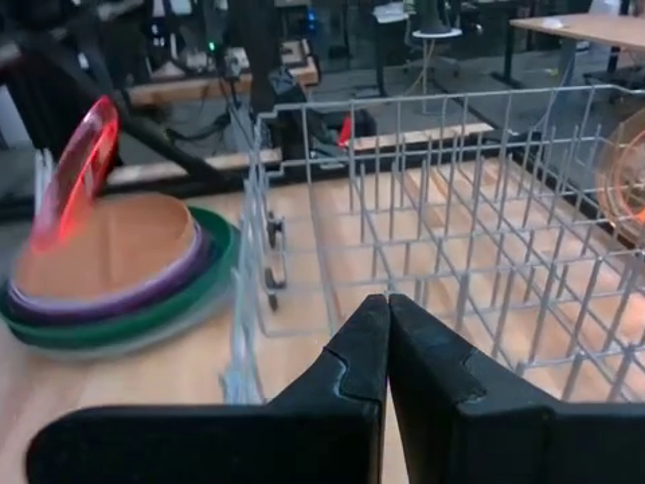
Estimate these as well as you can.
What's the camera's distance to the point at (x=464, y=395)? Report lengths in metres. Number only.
0.059
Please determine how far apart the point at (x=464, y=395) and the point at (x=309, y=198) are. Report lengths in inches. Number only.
25.3
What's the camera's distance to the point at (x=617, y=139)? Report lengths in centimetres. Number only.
44.0
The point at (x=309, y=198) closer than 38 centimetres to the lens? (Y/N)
N
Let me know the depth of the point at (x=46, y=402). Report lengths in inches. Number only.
15.8
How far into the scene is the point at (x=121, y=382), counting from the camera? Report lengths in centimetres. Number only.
41.0
